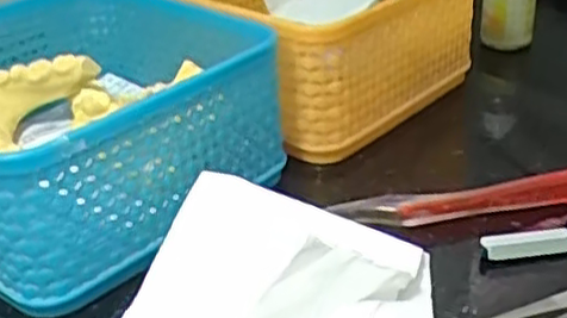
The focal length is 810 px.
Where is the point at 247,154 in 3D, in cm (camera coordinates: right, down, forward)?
(-1.4, -0.2, 31.5)

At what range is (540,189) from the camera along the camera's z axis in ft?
1.017

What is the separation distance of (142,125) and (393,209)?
99 mm

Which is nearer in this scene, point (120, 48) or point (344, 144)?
point (344, 144)

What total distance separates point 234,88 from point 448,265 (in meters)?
0.101

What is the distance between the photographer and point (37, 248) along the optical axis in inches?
10.19

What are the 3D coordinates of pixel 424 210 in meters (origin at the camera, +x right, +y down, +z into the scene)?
(0.053, 0.019, 0.303)

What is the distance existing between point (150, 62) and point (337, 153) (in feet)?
0.337

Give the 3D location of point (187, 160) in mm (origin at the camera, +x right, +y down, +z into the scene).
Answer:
(-34, 0, 292)

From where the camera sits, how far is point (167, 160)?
286mm

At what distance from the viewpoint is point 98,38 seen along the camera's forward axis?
1.290 feet

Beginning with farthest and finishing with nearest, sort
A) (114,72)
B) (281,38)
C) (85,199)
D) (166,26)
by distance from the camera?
(114,72) > (166,26) > (281,38) > (85,199)

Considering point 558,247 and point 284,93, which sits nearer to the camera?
point 558,247

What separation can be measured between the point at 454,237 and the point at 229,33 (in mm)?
124

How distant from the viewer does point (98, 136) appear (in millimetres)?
259

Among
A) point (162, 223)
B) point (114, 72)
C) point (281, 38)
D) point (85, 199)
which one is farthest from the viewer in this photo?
point (114, 72)

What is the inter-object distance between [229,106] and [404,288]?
9.3 cm

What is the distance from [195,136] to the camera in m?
0.292

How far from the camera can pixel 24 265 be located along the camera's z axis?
0.263 m

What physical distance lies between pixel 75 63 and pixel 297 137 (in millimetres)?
100

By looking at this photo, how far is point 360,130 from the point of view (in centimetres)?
34.9

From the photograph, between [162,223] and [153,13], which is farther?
[153,13]

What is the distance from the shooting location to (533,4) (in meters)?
0.480
